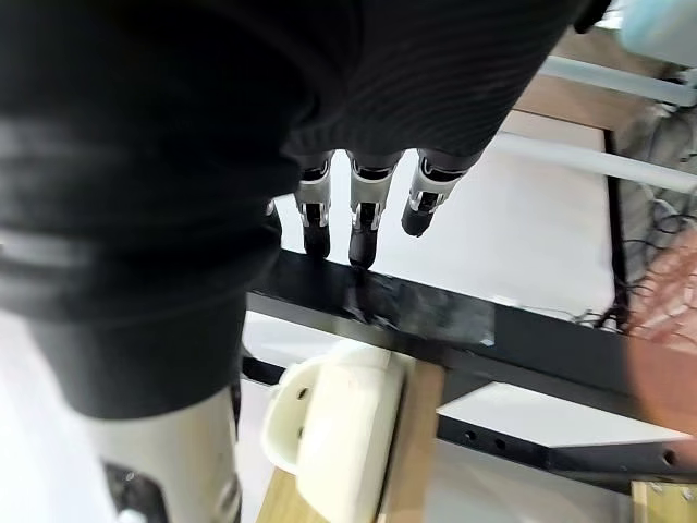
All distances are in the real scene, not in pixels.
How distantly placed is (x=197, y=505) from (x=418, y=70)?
9.6 cm

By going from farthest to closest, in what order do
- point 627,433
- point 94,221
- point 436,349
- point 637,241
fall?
point 637,241 > point 627,433 > point 436,349 > point 94,221

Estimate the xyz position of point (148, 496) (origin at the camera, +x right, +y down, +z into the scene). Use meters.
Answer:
(-0.037, 0.044, 0.064)

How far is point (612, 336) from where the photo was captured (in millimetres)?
158

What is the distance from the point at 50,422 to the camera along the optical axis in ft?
0.244

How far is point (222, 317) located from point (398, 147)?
0.067 m

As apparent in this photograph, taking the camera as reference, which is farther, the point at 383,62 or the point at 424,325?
the point at 424,325

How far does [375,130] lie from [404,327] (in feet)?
0.360

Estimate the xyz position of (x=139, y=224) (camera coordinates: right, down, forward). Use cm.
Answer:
(-2.7, -0.7, 4.5)

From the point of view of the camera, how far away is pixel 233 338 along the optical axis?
61 mm

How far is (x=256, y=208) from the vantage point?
0.057 metres

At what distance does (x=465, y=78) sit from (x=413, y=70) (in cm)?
1.2

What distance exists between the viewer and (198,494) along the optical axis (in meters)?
0.064

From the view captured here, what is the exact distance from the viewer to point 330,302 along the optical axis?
17.5 centimetres

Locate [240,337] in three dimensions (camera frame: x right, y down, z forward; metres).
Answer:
(-0.019, 0.012, 0.064)

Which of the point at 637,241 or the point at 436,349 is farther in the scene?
the point at 637,241

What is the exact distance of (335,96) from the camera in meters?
0.061

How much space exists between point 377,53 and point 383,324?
0.430 feet

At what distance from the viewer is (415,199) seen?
150mm

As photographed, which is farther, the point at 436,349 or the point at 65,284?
the point at 436,349

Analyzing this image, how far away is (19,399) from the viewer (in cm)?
8.5

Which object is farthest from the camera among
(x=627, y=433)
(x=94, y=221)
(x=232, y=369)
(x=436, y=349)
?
(x=627, y=433)
